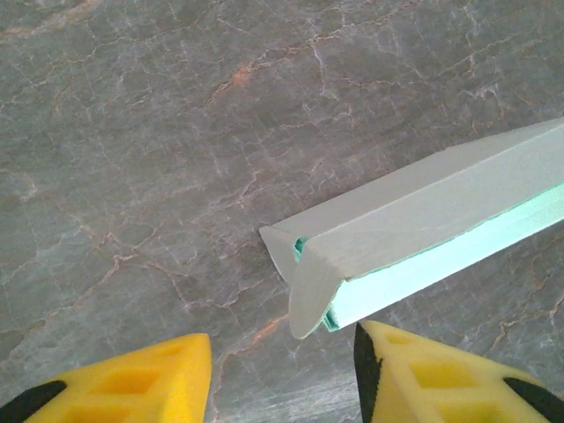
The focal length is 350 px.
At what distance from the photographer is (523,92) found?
0.298m

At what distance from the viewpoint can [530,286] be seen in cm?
27.9

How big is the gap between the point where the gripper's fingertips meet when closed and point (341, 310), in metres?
0.051

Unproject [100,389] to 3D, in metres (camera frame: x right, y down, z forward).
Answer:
(-0.033, 0.033, 0.065)

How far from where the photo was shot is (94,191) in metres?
0.222

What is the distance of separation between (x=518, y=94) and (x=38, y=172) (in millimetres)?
375

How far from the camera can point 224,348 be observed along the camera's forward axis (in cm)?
22.8

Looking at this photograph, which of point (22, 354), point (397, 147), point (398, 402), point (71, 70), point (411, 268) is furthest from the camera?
point (397, 147)

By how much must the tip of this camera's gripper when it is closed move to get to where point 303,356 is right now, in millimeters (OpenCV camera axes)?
(17, 64, 144)

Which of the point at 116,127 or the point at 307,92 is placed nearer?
the point at 116,127

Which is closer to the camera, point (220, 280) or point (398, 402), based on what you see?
point (398, 402)

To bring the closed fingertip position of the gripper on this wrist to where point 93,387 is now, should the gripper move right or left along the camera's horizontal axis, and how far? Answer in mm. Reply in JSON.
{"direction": "left", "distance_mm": 35}

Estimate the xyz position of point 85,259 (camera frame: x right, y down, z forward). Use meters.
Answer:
(-0.121, 0.030, 0.217)

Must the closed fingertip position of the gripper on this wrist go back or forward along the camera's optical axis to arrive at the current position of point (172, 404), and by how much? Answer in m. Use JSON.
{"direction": "back", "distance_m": 0.032}

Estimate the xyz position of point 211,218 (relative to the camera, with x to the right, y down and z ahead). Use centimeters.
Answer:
(-4.5, 0.4, 23.5)

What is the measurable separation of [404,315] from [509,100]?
205 mm

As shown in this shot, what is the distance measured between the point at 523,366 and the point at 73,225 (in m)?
0.346

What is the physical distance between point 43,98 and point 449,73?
0.303 m

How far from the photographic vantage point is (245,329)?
232 millimetres

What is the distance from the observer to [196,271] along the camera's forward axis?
9.04 inches

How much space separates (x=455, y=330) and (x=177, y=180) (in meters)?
0.233

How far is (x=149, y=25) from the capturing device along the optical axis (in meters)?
0.240

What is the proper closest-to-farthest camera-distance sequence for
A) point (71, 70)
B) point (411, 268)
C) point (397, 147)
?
point (411, 268) < point (71, 70) < point (397, 147)

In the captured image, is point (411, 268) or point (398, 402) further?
point (411, 268)

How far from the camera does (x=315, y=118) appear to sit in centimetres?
25.7

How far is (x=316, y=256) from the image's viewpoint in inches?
5.05

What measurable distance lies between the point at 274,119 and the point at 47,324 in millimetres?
198
